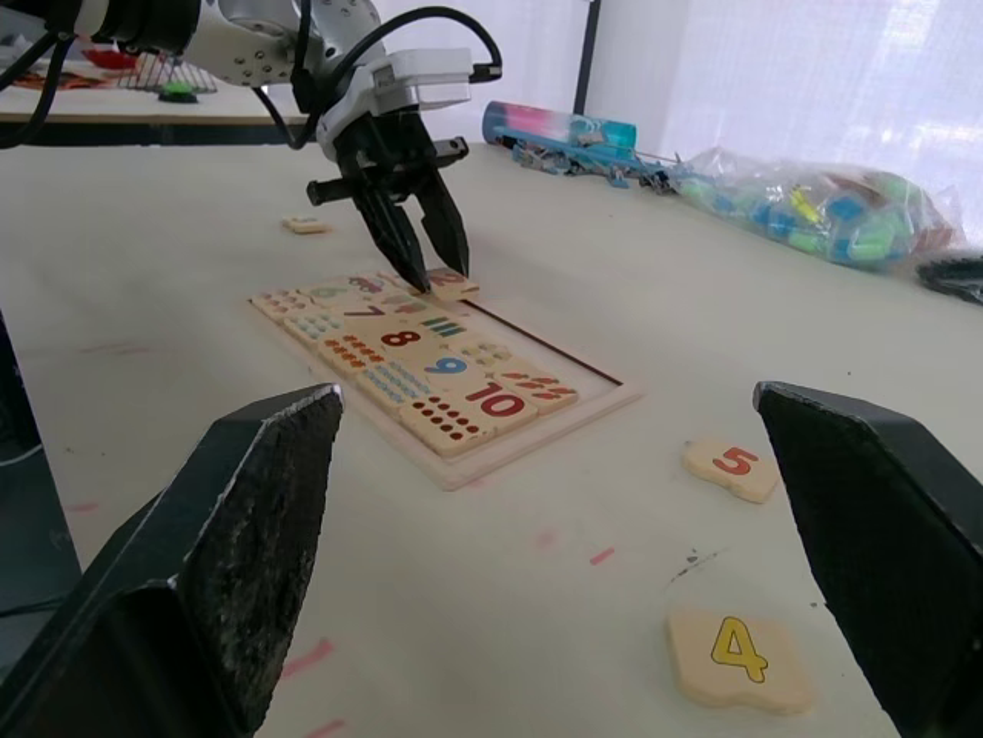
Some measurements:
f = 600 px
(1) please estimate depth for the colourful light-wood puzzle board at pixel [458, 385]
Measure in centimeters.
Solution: 28.3 cm
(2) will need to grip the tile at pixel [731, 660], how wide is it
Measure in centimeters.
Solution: 3.8 cm
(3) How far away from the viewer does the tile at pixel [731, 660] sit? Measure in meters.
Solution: 0.168 m
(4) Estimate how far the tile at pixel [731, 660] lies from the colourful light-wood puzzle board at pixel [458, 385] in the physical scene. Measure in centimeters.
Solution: 16.0 cm
